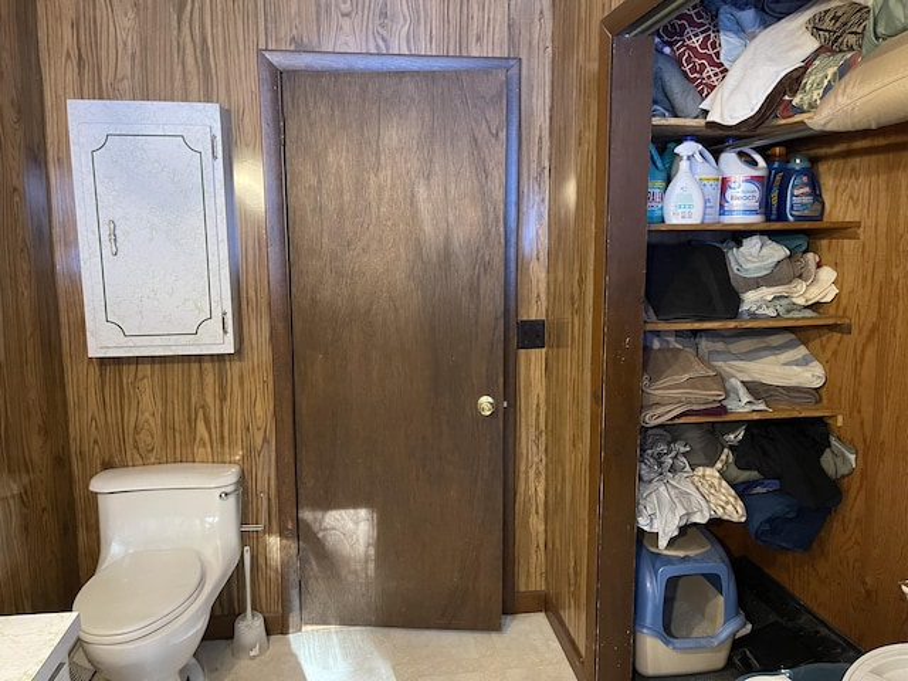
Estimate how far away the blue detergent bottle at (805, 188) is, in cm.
224.2
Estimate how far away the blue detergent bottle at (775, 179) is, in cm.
229.1
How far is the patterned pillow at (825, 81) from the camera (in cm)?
188.7
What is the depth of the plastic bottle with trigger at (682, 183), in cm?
209.2
